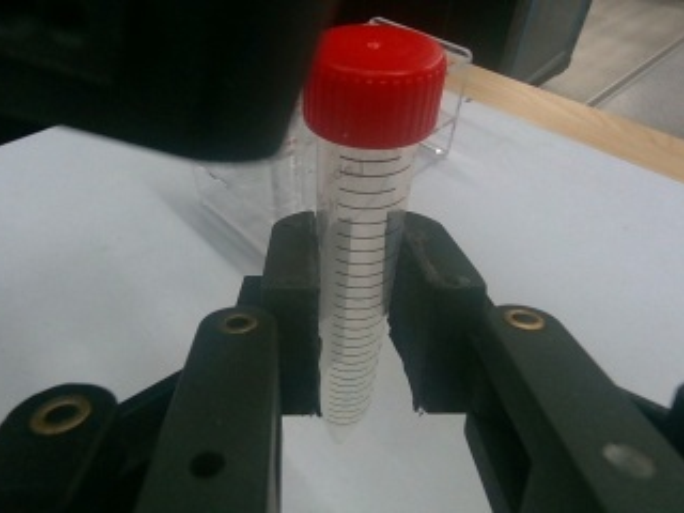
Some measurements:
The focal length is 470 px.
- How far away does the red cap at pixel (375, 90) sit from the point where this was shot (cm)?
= 5.5
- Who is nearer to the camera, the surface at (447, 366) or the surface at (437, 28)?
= surface at (447, 366)
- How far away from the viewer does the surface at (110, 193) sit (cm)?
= 29.3
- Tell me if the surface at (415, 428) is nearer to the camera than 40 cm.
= Yep.
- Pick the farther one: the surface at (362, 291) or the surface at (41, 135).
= surface at (41, 135)
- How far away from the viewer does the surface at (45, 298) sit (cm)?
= 23.3
